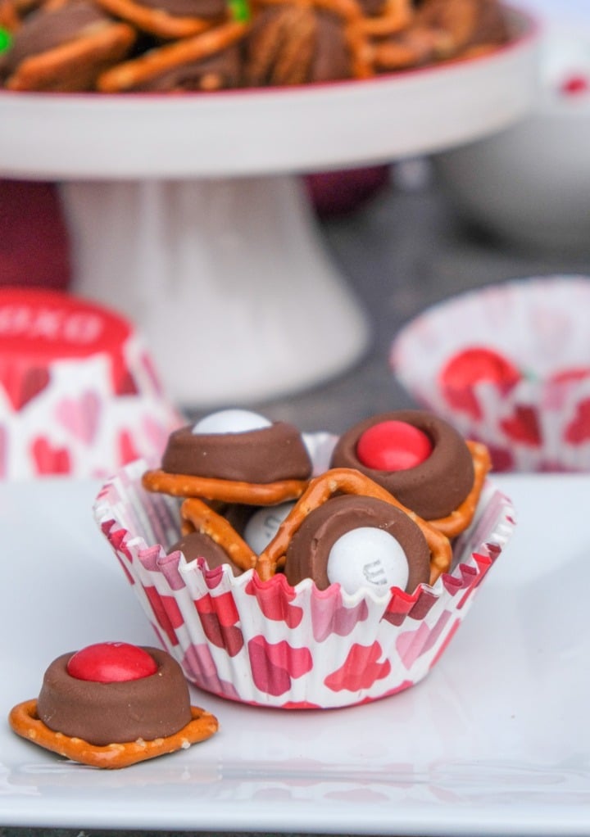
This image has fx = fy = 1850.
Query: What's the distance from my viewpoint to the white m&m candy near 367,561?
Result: The camera is 286mm from the white m&m candy near 367,561.
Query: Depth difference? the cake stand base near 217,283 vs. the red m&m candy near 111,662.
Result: About 260mm further away.
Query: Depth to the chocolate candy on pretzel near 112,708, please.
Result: Around 277mm.
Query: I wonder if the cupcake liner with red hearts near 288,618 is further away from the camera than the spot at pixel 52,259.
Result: Nope.
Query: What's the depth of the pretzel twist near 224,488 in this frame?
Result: The camera is 299mm from the pretzel twist near 224,488.
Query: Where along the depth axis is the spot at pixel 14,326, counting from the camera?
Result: 445mm.
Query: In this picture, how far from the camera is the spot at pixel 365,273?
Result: About 654mm from the camera.
